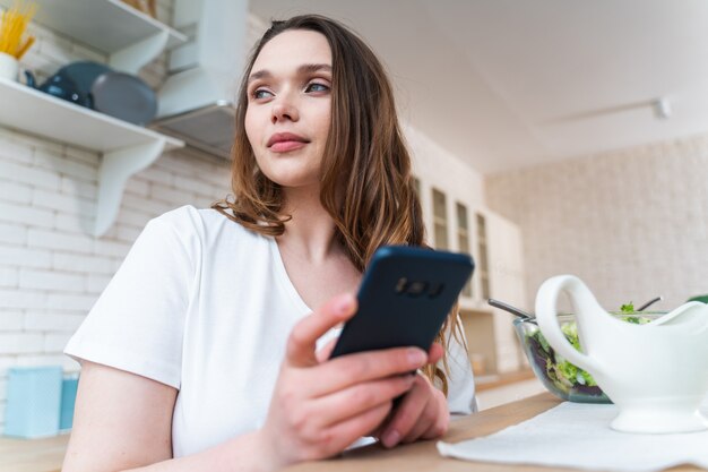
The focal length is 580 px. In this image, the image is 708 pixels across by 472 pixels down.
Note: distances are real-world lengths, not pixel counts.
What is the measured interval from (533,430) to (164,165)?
6.57ft

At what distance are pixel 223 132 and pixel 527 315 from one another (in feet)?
5.38

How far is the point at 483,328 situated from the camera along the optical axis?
15.2 ft

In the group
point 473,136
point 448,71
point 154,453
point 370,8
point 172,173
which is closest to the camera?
point 154,453

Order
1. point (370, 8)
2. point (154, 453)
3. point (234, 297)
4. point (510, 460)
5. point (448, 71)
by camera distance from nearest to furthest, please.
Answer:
point (510, 460)
point (154, 453)
point (234, 297)
point (370, 8)
point (448, 71)

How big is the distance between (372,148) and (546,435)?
2.06ft

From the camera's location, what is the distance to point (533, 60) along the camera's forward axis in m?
3.49

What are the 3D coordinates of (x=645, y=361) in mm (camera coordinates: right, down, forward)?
(306, 132, 607)

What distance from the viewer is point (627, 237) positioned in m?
5.05

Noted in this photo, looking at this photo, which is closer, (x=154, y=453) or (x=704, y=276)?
(x=154, y=453)

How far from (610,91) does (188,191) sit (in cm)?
298

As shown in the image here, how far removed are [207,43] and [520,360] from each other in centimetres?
410

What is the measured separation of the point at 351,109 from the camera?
102cm

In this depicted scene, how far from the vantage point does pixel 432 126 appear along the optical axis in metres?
4.51

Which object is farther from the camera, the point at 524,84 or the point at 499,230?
the point at 499,230

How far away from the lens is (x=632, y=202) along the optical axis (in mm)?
5078

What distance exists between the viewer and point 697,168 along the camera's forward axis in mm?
4883

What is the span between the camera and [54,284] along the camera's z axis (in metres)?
1.90

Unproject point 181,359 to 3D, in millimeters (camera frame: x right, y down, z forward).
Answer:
(-238, 170, 796)

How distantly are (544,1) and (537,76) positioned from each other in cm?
85

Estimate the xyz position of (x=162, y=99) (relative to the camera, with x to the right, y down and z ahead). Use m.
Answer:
(-0.77, -0.55, 2.32)

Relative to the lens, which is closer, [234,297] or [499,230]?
[234,297]

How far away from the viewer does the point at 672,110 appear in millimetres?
4363
